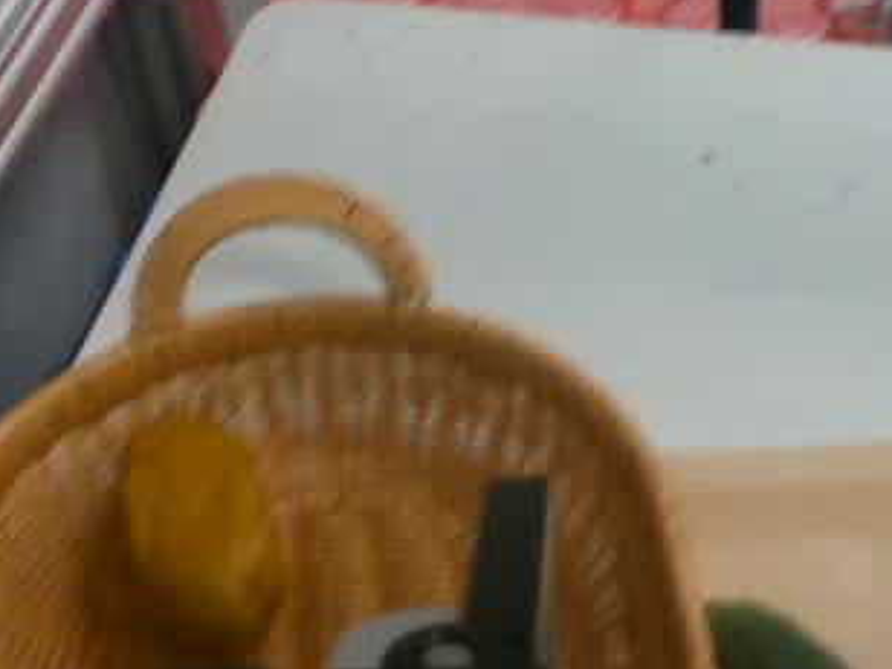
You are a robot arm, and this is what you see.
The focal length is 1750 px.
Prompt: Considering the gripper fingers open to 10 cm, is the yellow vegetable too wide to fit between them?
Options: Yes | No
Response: No

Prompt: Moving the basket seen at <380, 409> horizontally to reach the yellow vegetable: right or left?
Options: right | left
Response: left

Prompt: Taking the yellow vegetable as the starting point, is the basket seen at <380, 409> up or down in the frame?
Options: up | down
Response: up

